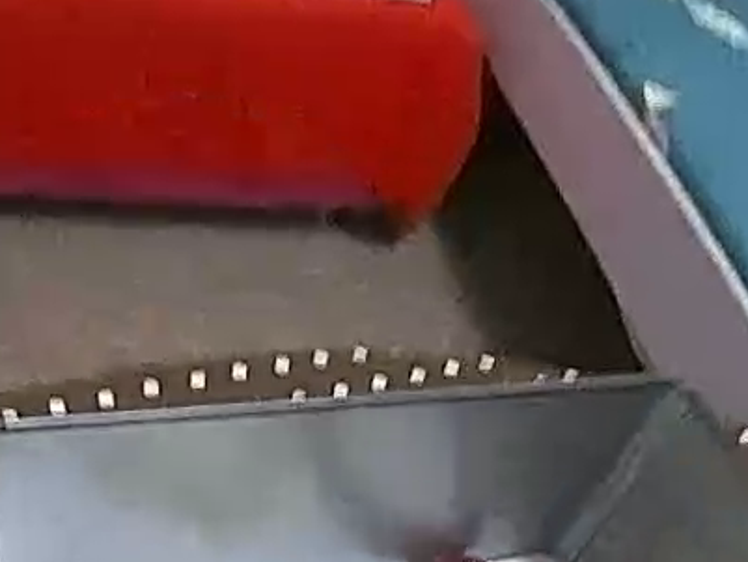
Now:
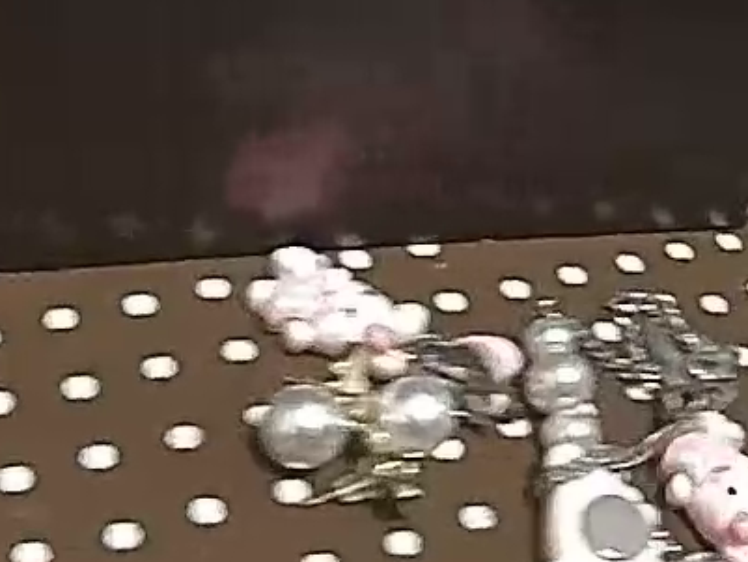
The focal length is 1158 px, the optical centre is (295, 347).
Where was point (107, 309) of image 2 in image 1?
out of view
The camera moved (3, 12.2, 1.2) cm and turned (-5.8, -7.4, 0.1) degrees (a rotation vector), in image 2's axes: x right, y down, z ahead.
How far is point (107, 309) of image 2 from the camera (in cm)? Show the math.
Match in image 1: out of view, so can't triangulate
Depth: about 16.9 cm
